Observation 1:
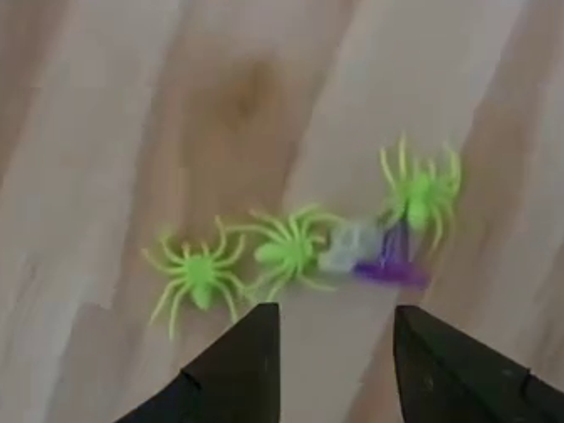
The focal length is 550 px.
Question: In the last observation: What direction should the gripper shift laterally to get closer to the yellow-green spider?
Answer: right

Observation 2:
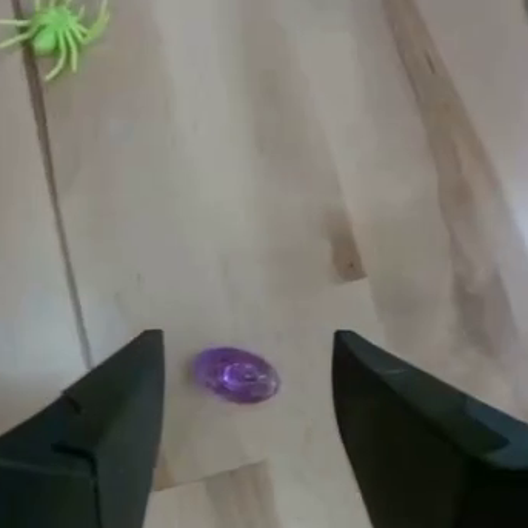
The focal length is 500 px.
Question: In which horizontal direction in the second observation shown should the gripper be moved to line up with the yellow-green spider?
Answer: left

